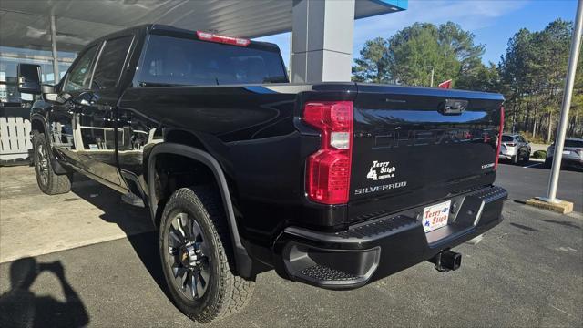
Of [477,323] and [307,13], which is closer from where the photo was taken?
[477,323]

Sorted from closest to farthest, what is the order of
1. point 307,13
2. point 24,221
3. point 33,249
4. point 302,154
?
point 302,154, point 33,249, point 24,221, point 307,13

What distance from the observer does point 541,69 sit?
4497 centimetres

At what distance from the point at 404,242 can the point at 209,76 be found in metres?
2.64

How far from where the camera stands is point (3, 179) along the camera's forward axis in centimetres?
683

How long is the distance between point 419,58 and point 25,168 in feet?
227

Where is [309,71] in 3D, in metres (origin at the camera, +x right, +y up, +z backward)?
(0.39, 2.04, -8.61)

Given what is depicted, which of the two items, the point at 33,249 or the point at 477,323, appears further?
the point at 33,249

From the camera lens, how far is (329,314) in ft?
9.05

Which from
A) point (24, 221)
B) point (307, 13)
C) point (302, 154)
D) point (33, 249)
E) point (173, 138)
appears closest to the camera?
point (302, 154)

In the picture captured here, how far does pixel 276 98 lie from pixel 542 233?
15.0 feet

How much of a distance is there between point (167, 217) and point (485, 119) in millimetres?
2401

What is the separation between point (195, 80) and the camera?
3770 mm

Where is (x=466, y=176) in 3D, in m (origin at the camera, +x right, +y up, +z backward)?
(1.23, -0.09, -2.73)

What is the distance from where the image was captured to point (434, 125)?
230 cm

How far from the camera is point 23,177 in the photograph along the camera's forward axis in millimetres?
7020

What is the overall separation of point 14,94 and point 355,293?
64.0 ft

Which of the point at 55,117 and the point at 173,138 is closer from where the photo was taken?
the point at 173,138

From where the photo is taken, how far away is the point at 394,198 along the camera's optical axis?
2164 millimetres

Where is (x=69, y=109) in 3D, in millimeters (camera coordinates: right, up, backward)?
(-2394, 585, -4211)

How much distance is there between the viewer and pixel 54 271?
327cm

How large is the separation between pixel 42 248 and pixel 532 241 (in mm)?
5272

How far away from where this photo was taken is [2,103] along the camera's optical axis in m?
10.2
